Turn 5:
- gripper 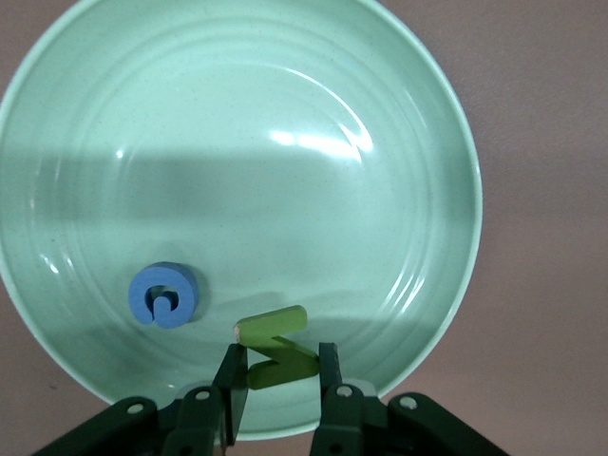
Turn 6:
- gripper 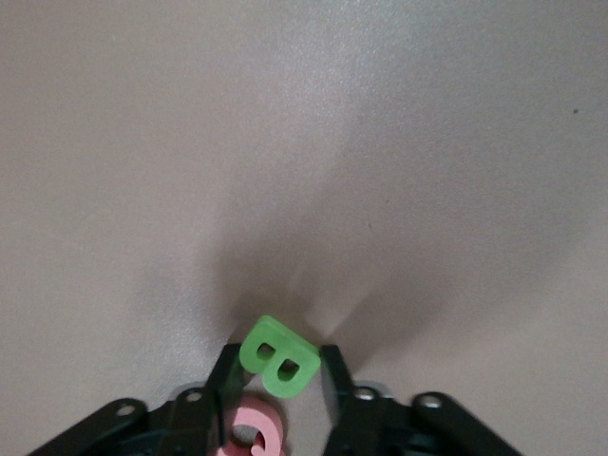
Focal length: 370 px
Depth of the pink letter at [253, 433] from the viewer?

Approx. 161mm

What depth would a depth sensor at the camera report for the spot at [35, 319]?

Approx. 161mm

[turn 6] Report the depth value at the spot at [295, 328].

Approx. 155mm

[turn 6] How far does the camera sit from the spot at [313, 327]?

Approx. 154mm

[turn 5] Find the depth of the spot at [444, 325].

Approx. 158mm

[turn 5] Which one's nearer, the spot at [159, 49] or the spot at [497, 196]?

The spot at [159, 49]

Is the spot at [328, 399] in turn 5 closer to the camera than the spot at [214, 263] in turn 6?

Yep

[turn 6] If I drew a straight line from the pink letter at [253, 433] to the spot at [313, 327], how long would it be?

Approx. 56mm

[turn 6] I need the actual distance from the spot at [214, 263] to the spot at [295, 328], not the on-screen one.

Approx. 44mm

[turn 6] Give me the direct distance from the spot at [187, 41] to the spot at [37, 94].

Approx. 66mm

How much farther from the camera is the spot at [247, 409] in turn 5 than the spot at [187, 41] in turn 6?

32mm

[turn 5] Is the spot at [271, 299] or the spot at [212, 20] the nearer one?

The spot at [212, 20]

